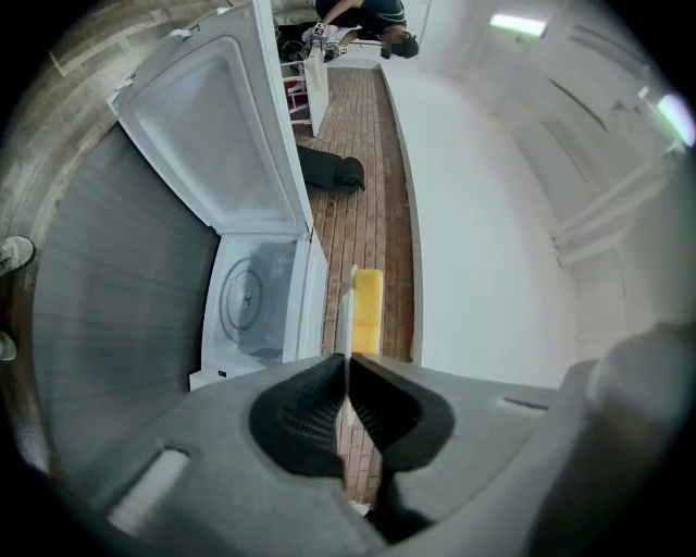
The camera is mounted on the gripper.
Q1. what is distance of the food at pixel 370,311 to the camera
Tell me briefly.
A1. Its depth is about 4.5 inches.

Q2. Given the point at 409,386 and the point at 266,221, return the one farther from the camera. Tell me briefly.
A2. I think the point at 266,221.

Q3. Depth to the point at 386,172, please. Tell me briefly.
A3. Somewhere near 40.0 inches.

